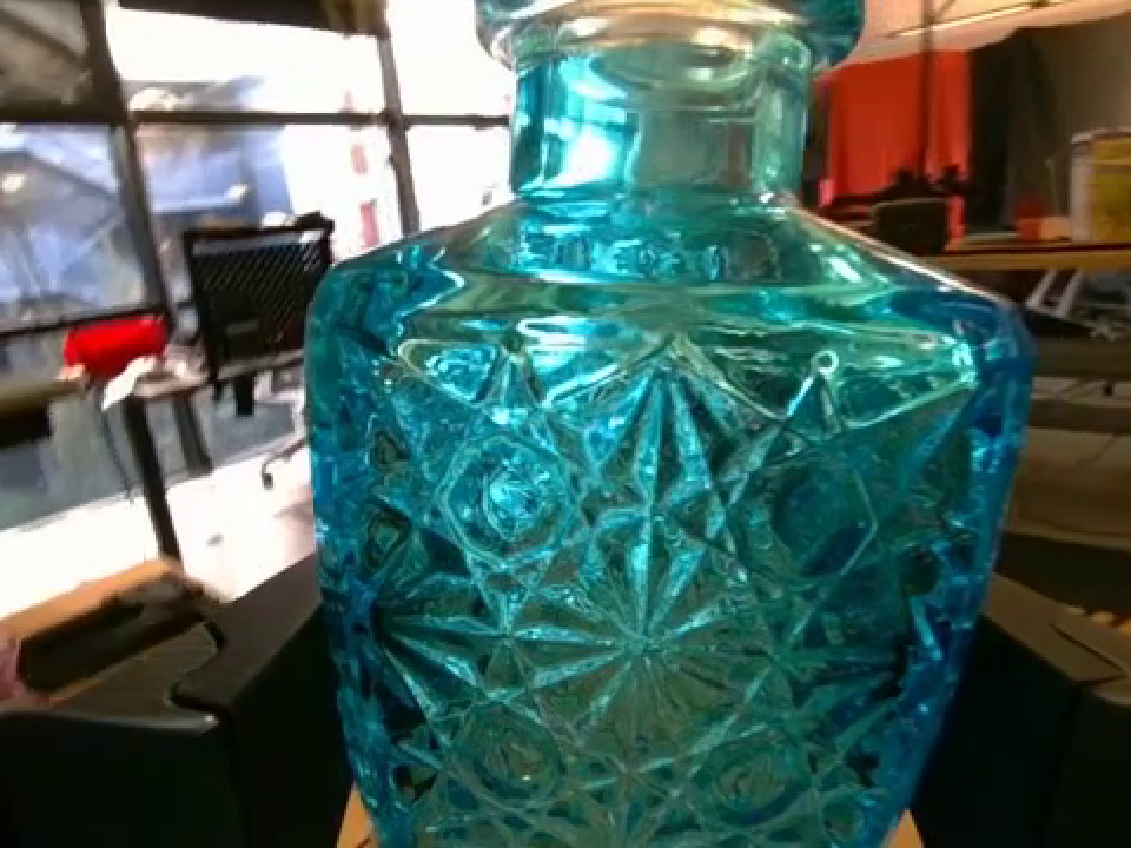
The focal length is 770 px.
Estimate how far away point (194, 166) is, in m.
3.635
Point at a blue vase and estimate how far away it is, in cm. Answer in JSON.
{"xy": [670, 408], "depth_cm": 6.7}
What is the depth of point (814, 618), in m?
0.070
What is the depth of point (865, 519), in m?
0.068
